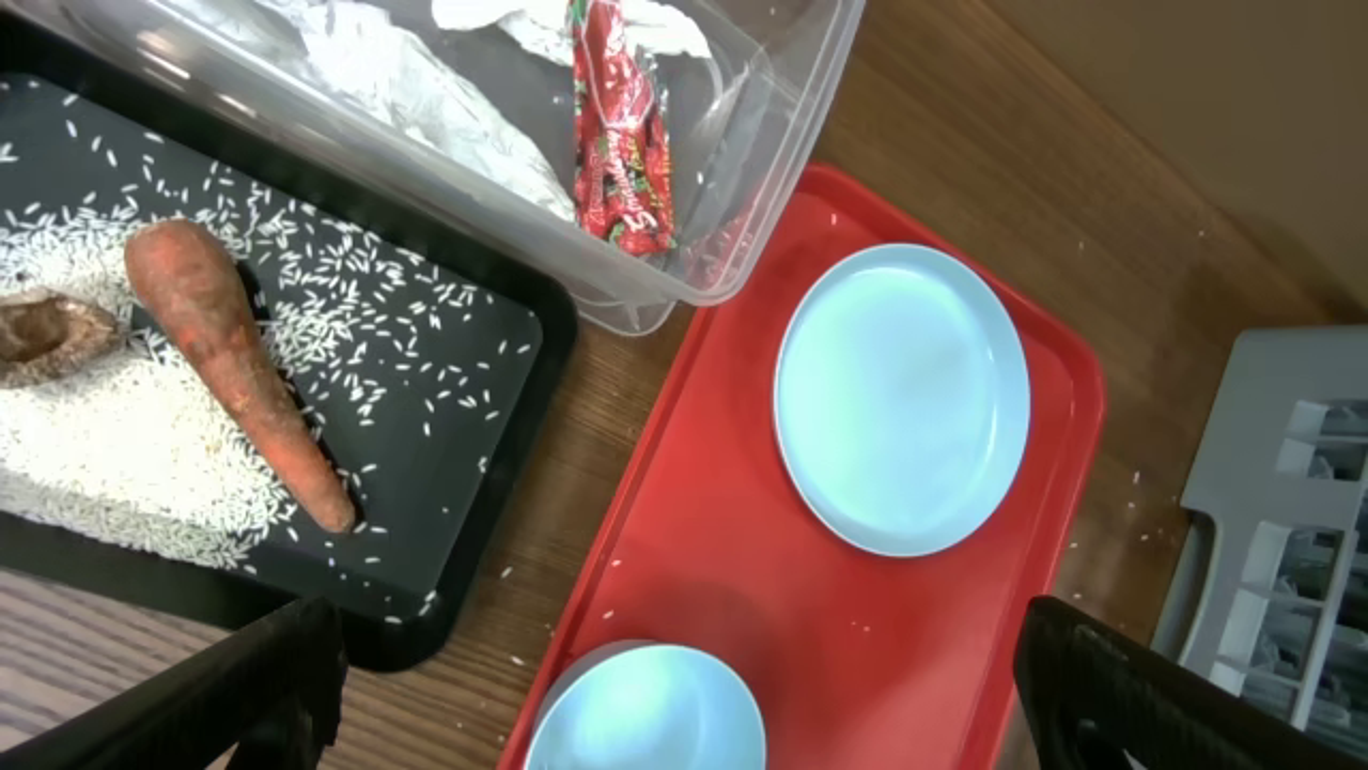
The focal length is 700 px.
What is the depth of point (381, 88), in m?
0.32
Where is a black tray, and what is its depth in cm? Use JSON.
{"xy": [221, 597], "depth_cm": 29.4}
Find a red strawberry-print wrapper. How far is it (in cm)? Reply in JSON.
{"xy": [625, 206], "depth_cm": 35.8}
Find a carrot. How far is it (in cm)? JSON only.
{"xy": [182, 274], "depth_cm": 27.0}
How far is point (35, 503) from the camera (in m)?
0.28
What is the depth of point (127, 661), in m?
0.29
